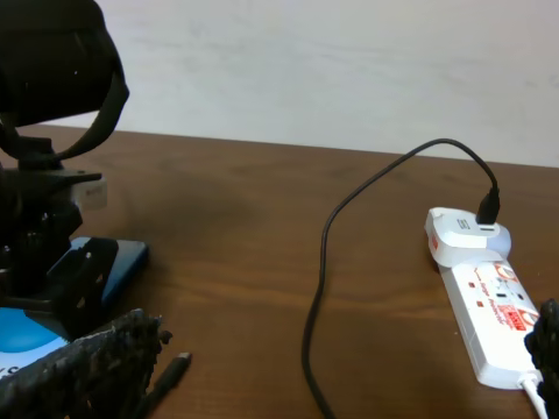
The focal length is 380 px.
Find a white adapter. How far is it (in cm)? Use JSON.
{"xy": [496, 314], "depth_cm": 29.4}
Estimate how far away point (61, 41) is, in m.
0.203
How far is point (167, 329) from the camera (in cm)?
28.8
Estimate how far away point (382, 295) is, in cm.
33.7
